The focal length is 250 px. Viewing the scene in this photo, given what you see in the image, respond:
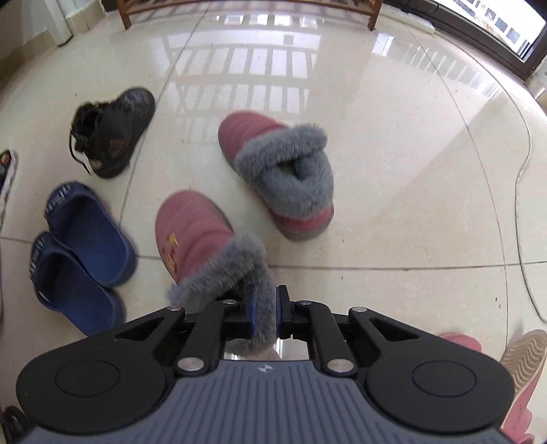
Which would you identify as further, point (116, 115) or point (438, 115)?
point (438, 115)

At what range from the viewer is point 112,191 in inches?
12.18

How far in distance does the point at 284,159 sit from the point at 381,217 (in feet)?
0.547

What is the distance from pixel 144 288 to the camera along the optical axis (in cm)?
27.0

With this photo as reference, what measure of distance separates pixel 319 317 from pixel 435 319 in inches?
11.40

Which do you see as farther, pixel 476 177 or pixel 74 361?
pixel 476 177

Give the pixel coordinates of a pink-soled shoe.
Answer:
(523, 359)

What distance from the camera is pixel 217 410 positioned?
4.1 cm

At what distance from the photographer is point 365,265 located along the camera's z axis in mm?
287

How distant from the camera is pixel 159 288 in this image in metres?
0.271

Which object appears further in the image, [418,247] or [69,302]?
[418,247]

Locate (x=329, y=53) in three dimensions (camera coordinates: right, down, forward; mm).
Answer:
(134, -362, 426)

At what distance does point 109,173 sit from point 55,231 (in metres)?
0.112

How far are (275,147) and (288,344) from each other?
20.2 centimetres

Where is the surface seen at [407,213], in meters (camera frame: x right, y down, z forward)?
(0.196, -0.019, 0.312)

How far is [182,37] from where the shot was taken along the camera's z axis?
0.441 metres

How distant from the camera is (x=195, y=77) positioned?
386mm

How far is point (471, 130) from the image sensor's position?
388 mm
